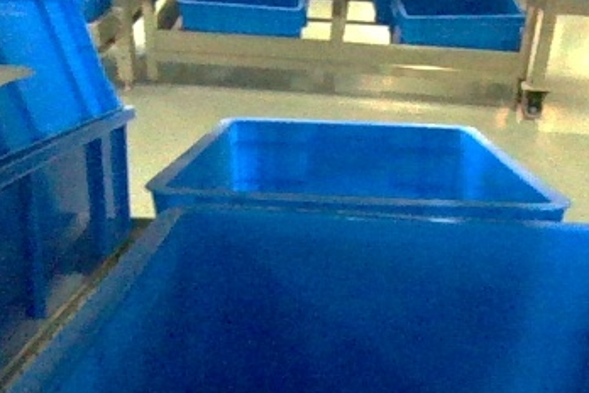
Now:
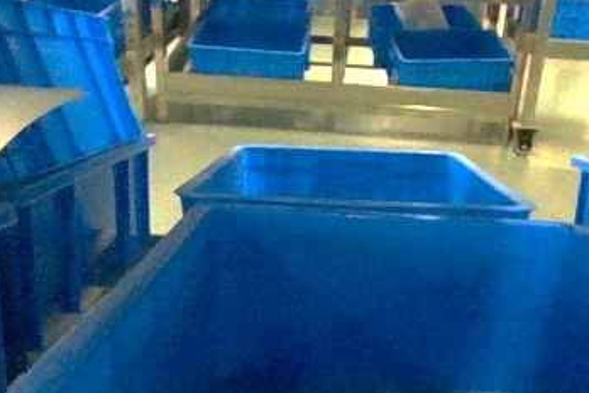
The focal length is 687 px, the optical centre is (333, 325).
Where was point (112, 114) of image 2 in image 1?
[81, 86]
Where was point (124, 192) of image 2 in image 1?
[97, 173]
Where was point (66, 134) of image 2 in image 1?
[21, 114]
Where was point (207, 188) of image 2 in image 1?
[184, 181]
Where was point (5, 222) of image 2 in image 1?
out of view
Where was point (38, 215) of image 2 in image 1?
out of view
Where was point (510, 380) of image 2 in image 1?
out of view
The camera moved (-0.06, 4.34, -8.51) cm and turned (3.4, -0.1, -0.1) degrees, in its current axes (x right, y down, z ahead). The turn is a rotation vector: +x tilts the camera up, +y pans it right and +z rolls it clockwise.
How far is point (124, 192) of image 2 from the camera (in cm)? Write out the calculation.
In image 1: (97, 173)
Lens distortion: small
With the camera's turn undone = (97, 173) rotated by (-3.4, 0.1, 0.1) degrees = (101, 215)
Parallax in x = 101 - 124 = -23 px
Pixels from centre = 101 - 333 = -232 px
Depth = (focal length * move right - pixels from centre * move ahead) / parallax = (687 * (-0.06) - (-232) * (-8.51)) / (-23) = (-41.22 - 1974.32) / (-23) = -2015.54 / (-23) = 87.6 cm
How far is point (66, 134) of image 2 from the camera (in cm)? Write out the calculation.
In image 1: (21, 114)
Lens distortion: small
With the camera's turn undone = (21, 114) rotated by (-3.4, 0.1, 0.1) degrees = (28, 157)
Parallax in x = 28 - 66 = -38 px
Pixels from centre = 28 - 333 = -305 px
Depth = (focal length * move right - pixels from centre * move ahead) / parallax = (687 * (-0.06) - (-305) * (-8.51)) / (-38) = (-41.22 - 2595.55) / (-38) = -2636.77 / (-38) = 69.4 cm
